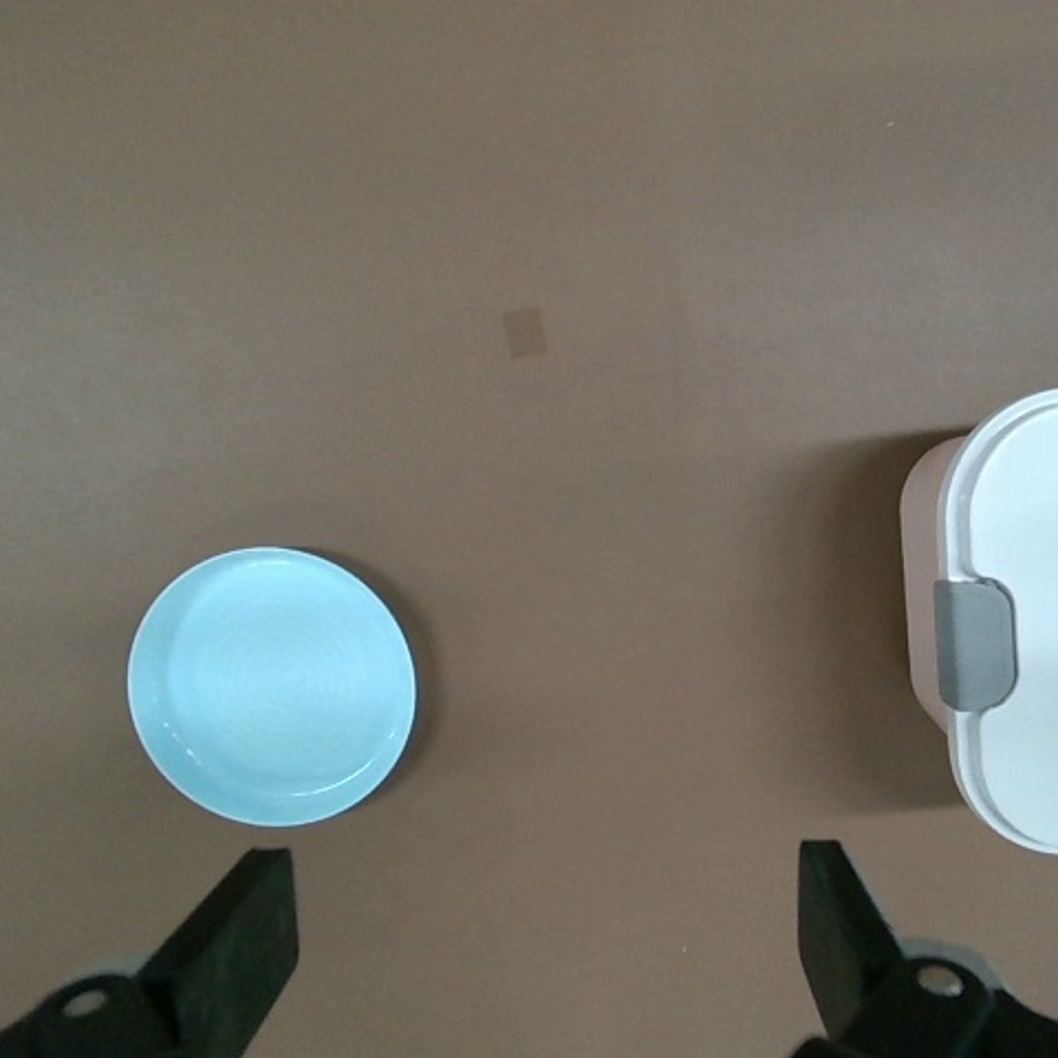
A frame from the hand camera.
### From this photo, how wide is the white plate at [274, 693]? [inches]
Close to 7.5 inches.

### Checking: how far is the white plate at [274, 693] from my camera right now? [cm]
56.7 centimeters from the camera.

